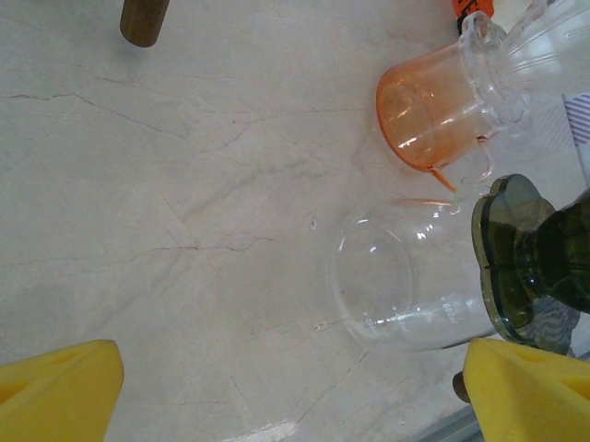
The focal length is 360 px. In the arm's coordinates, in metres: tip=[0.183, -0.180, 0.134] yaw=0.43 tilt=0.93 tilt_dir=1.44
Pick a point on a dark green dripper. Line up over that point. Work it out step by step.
Dark green dripper: at (531, 262)
Spot straight below the gripper: (158, 346)
Error right in the image ≈ 0.137 m
Error up in the image ≈ 0.037 m
Image right, in the arm's axes = (cos(yaw), sin(yaw)) = (cos(0.43), sin(0.43)) = (0.909, 0.417)
Image up, in the arm's axes = (-sin(yaw), cos(yaw)) = (-0.417, 0.909)
Move = error right * image right + error up * image up = 0.137 * (0.909, 0.417) + 0.037 * (-0.417, 0.909) = (0.109, 0.091) m
Target = tip + move = (0.183, -0.180) + (0.109, 0.091) = (0.292, -0.089) m
Distance to move = sqrt(0.109^2 + 0.091^2) = 0.142 m
Lined up already (within 0.02 m)? 0.142 >= 0.02, so no
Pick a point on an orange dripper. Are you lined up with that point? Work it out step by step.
Orange dripper: at (424, 111)
Spot straight below the gripper: (158, 346)
Error right in the image ≈ 0.179 m
Error up in the image ≈ 0.177 m
Image right, in the arm's axes = (cos(yaw), sin(yaw)) = (cos(0.43), sin(0.43)) = (0.909, 0.417)
Image up, in the arm's axes = (-sin(yaw), cos(yaw)) = (-0.417, 0.909)
Move = error right * image right + error up * image up = 0.179 * (0.909, 0.417) + 0.177 * (-0.417, 0.909) = (0.089, 0.236) m
Target = tip + move = (0.183, -0.180) + (0.089, 0.236) = (0.272, 0.056) m
Distance to move = sqrt(0.089^2 + 0.236^2) = 0.252 m
Lined up (within 0.02 m)? 0.252 >= 0.02, so no
